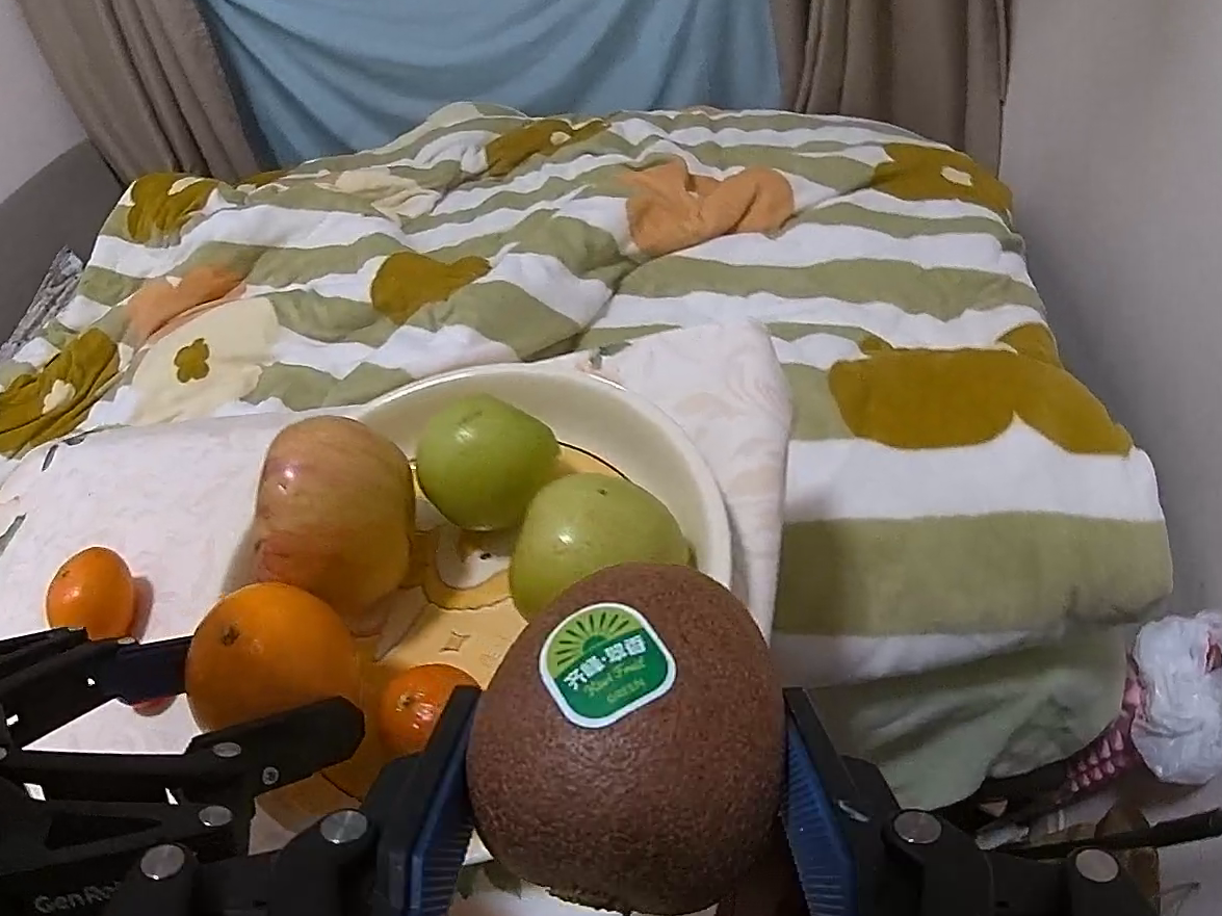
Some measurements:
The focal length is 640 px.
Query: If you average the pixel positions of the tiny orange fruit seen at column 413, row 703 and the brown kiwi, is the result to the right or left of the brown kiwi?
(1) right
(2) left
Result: (2) left
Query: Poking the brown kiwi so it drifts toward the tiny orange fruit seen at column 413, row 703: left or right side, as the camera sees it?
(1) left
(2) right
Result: (2) right
